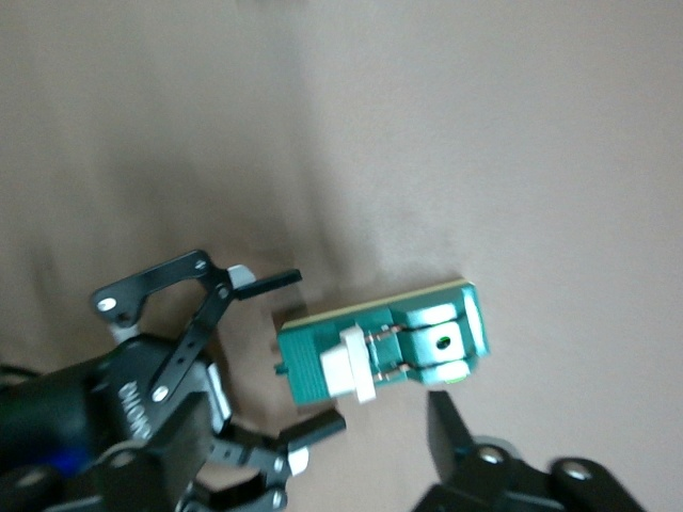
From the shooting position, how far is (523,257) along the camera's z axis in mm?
263

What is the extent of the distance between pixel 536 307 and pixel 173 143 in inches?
9.99

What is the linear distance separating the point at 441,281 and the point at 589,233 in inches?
3.92

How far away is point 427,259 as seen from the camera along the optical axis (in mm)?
263

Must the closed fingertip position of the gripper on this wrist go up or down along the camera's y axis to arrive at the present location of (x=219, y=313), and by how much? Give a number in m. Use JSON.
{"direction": "up", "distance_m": 0.033}

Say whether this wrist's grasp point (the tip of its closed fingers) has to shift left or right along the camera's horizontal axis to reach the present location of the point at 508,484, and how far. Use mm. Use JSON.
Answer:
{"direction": "right", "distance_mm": 50}

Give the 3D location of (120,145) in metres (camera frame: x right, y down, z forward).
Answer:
(-0.141, -0.071, 0.258)

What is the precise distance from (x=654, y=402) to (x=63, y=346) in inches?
15.38

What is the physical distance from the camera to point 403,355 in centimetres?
23.2

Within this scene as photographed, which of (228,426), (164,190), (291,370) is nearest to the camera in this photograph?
(228,426)

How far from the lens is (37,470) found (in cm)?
10.4

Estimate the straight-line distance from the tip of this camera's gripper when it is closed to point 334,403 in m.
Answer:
0.113

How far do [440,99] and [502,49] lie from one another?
49 mm

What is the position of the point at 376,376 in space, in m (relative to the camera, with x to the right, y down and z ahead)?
(0.018, 0.068, 0.237)

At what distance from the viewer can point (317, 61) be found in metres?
0.254

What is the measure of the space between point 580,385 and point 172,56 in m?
0.336

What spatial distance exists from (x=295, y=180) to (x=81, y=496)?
0.194 m

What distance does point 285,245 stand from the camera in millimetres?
263

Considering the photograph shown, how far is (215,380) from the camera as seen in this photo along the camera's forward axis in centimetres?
18.8

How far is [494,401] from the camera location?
27.0 cm

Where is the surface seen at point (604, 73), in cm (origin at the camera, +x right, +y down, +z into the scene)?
(16.2, -11.5, 25.4)

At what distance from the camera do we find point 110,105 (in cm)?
25.7

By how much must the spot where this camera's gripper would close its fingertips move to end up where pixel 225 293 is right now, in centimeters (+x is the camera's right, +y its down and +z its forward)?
(-4.6, -4.2, 3.4)

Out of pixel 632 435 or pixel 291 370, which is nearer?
pixel 291 370

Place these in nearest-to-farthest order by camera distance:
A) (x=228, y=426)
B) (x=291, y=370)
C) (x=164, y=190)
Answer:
(x=228, y=426)
(x=291, y=370)
(x=164, y=190)

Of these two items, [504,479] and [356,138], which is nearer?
[504,479]

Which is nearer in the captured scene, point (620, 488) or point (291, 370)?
point (620, 488)
